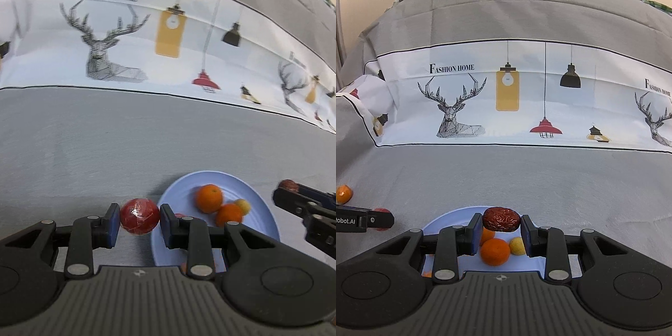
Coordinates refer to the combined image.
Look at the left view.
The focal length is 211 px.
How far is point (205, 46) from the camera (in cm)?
44.0
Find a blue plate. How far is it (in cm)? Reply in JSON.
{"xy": [258, 199], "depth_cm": 27.3}
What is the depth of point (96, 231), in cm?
9.7
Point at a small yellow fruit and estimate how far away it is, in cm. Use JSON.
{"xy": [243, 205], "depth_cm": 26.0}
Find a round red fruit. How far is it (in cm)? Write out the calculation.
Location: (139, 216)
Edge pixels: (140, 198), (140, 235)
Size in the image = 235 − 198 = 37 px
Real size ≈ 2.6 cm
Depth = focal length × real size ÷ size in the image = 211 × 2.6 ÷ 37 = 14.8 cm
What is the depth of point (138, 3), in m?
0.356
